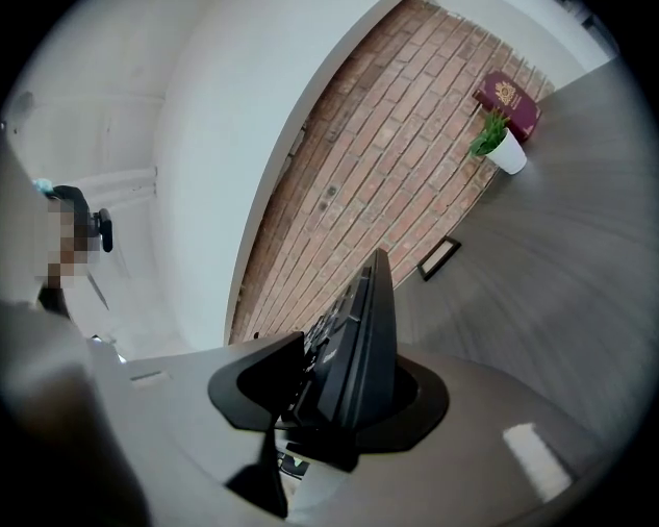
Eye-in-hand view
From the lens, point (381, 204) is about 20 in away.
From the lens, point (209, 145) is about 20 in away.
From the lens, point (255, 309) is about 42 in away.
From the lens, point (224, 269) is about 31 in away.
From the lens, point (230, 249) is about 28 in away.
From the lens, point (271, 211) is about 27 in away.
